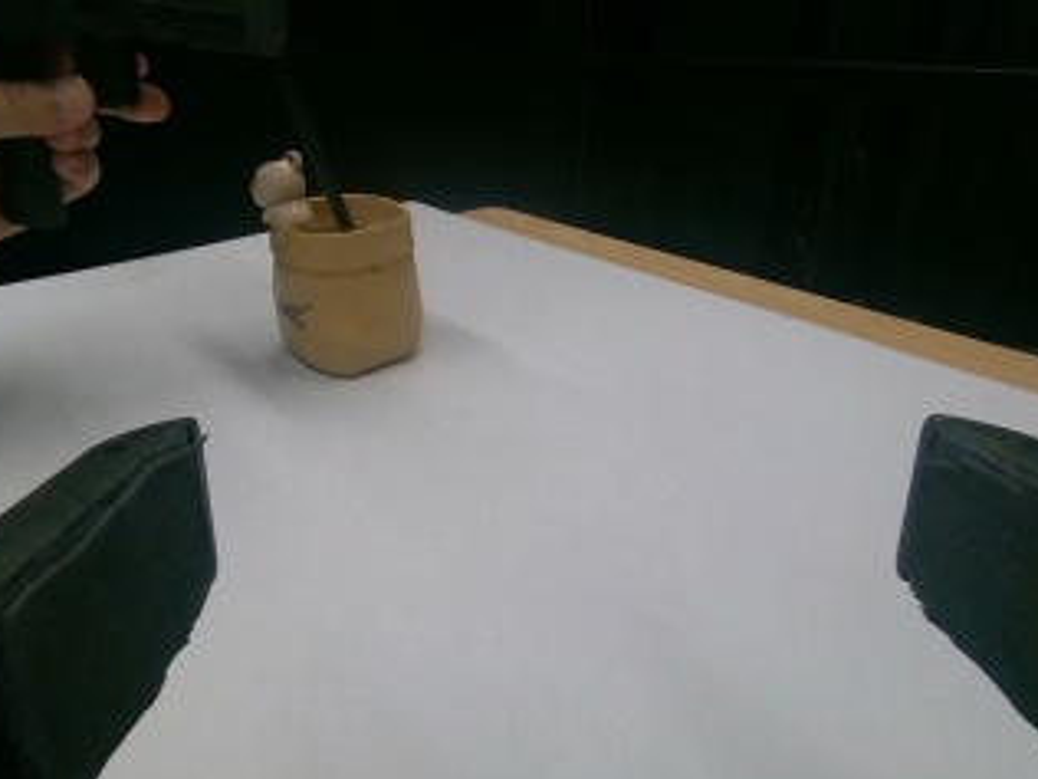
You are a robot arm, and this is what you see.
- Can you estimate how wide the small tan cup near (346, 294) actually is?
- 3 inches.
